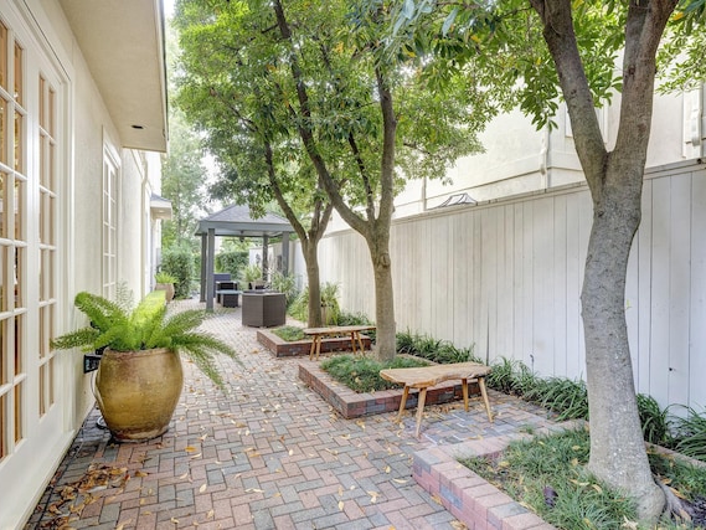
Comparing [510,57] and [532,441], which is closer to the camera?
[532,441]

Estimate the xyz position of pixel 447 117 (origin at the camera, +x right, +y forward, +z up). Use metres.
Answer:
(1.34, 5.82, 2.10)

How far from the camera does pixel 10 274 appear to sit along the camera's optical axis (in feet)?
7.29

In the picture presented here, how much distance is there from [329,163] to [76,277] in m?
3.81

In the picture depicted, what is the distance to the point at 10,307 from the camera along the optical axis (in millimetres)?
2187

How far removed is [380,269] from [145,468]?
10.3 feet

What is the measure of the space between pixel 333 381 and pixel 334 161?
3.20m

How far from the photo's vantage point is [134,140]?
5.89 metres

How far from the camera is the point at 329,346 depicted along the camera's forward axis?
658 cm

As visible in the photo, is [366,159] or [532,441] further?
[366,159]

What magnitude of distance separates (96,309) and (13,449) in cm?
120

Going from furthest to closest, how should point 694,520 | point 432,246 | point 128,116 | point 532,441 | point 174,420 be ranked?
point 432,246 → point 128,116 → point 174,420 → point 532,441 → point 694,520

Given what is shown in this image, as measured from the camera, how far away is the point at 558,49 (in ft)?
8.56

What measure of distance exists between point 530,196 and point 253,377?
12.9 feet

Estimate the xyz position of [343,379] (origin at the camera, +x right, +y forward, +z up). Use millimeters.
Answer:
(-111, 4542, -1271)

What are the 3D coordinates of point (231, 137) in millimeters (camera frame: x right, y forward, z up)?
(-2037, 6815, 2139)

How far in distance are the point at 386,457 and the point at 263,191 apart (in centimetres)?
571

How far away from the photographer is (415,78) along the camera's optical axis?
5.49 meters

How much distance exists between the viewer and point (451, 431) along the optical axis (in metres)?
3.51

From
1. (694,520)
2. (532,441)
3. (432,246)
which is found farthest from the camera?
(432,246)

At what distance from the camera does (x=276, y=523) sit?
7.56ft

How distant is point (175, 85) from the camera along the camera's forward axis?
22.6ft

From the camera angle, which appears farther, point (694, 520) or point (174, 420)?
point (174, 420)
